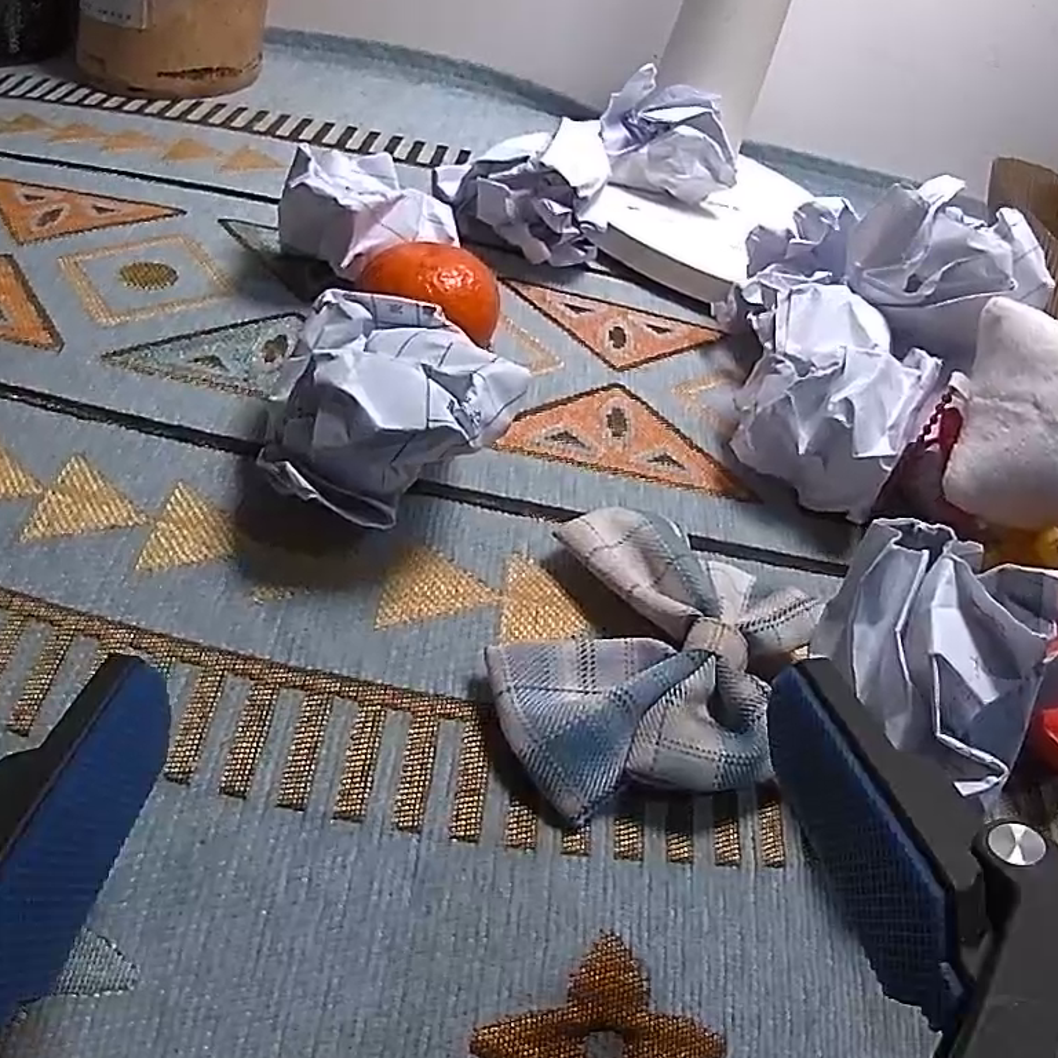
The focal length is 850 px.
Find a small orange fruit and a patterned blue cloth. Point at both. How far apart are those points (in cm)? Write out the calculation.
Small orange fruit: at (442, 276), depth ≈ 22.5 cm
Patterned blue cloth: at (588, 711), depth ≈ 15.1 cm
Gap across the image ≈ 9.9 cm
Depth gap = 22.5 − 15.1 = 7.4 cm
Distance = √(gap across the image² + depth gap²) = √(9.9² + 7.4²) = 12.4 cm
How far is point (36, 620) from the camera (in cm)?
15.3
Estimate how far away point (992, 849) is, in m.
0.065
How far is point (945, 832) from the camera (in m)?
0.070
